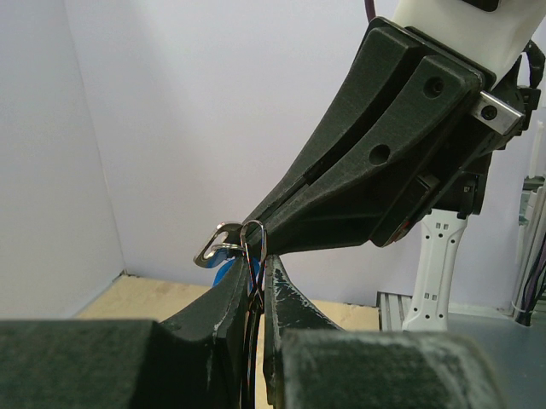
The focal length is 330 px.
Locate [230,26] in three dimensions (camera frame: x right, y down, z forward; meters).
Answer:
(-0.097, -0.376, 0.686)

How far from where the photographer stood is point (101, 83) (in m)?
0.80

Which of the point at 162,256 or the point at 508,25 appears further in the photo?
the point at 162,256

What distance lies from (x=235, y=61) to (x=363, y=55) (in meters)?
0.62

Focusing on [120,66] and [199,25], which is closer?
[199,25]

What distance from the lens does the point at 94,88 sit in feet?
2.66

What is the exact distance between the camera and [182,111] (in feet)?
2.54

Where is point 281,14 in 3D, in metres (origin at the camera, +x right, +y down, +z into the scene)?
(0.009, -0.386, 0.656)

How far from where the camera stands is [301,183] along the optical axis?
15.4 centimetres

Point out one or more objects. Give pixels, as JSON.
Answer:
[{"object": "blue plastic tag", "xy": [223, 273]}, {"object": "thin silver wire keyring", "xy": [253, 223]}, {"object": "flat silver metal key", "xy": [217, 244]}]

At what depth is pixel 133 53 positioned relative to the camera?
29.72 inches

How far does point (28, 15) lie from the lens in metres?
0.68

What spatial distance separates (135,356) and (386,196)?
15.6cm

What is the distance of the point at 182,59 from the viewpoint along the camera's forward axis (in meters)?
0.73

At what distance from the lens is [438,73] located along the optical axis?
0.422 ft

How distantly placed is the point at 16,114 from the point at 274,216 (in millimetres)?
756

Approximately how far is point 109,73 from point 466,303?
100.8cm
